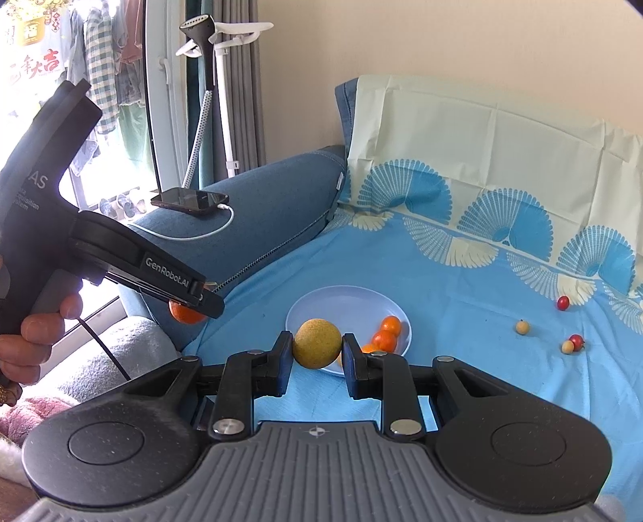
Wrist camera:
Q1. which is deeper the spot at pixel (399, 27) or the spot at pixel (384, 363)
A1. the spot at pixel (399, 27)

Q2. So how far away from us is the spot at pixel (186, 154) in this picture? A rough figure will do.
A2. approximately 107 centimetres

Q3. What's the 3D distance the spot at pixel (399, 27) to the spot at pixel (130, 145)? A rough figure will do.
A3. approximately 201 centimetres

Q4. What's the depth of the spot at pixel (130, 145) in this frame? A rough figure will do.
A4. approximately 179 centimetres

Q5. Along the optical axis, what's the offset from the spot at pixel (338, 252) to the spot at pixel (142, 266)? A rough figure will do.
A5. approximately -53 centimetres

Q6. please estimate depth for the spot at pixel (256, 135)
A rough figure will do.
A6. approximately 111 centimetres

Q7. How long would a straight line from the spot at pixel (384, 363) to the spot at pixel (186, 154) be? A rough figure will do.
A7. approximately 123 centimetres

